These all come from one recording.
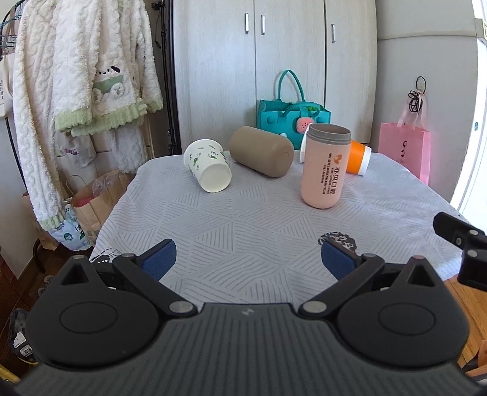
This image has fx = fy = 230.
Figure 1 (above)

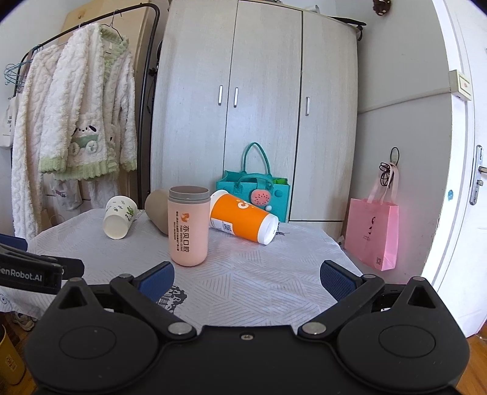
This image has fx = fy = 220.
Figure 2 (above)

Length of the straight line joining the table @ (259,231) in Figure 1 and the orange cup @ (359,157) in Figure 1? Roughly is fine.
Approx. 26 centimeters
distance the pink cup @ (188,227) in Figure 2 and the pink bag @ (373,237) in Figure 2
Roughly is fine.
Approx. 81 centimeters
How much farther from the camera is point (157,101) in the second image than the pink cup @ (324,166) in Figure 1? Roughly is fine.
64 centimeters
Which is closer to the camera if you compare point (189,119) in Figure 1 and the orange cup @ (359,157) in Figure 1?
The orange cup @ (359,157) in Figure 1
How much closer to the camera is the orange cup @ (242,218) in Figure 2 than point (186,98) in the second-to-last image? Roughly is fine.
48 centimeters
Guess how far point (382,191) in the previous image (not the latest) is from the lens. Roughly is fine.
Approx. 36 centimeters
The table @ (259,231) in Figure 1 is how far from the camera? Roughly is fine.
Approx. 27 centimeters
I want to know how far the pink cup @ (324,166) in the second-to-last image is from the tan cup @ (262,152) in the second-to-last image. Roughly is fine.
Approx. 13 centimeters
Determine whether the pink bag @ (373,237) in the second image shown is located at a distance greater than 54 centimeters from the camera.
Yes
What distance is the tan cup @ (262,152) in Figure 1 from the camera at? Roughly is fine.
Approx. 38 centimeters
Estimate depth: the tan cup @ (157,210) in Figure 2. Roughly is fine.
Approx. 42 centimeters
